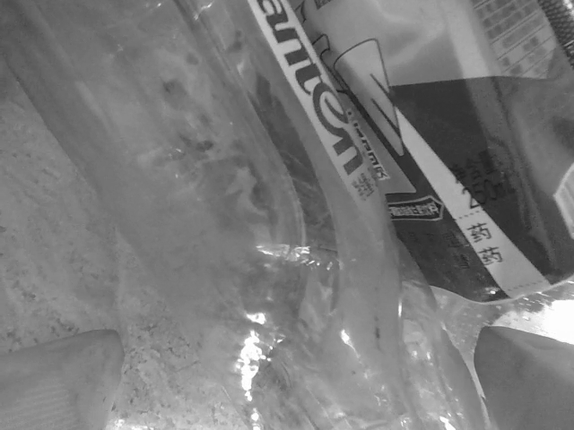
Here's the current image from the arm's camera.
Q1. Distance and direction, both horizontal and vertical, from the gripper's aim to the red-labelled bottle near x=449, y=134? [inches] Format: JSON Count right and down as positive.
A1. {"right_in": 1.2, "down_in": -2.2}

